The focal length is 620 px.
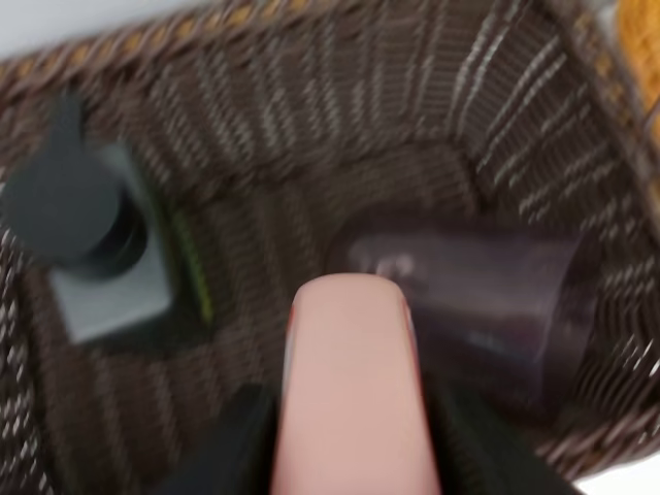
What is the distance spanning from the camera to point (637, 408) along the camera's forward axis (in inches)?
8.53

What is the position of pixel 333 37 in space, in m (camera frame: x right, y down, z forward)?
(0.000, -0.097, 0.284)

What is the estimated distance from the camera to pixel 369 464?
0.087 m

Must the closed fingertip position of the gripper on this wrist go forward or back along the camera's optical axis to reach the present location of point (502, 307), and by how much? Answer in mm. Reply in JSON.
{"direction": "forward", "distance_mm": 114}

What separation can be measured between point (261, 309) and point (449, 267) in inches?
4.11

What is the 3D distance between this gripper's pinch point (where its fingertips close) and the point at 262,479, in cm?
2.6

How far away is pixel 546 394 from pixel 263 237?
151 mm

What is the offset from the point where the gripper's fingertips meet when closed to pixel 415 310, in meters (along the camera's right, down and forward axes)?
(0.029, -0.007, 0.124)

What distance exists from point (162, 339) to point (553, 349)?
0.515ft

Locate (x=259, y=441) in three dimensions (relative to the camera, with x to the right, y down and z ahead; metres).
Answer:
(-0.012, 0.030, 0.100)

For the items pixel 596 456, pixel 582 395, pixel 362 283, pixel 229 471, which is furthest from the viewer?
pixel 582 395

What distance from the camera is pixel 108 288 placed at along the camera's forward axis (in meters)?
0.230

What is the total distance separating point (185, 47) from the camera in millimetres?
265

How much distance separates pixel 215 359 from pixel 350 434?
221mm

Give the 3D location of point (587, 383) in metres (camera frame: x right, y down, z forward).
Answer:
(0.098, 0.051, 0.245)

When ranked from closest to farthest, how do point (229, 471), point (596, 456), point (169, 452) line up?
1. point (229, 471)
2. point (596, 456)
3. point (169, 452)

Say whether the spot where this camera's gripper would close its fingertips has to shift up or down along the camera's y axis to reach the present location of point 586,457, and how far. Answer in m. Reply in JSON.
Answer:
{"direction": "down", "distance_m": 0.035}

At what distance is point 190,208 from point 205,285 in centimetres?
4.0

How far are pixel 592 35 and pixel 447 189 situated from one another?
9.6cm

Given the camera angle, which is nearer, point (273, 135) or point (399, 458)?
point (399, 458)

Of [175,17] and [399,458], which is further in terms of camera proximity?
[175,17]

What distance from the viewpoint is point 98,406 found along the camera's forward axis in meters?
0.298

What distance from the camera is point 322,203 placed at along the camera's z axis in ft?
1.042

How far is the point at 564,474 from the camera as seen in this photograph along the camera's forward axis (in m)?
0.199

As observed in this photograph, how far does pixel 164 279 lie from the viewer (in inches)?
9.15

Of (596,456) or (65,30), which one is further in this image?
(65,30)

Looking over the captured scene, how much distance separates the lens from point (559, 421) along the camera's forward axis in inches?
9.46
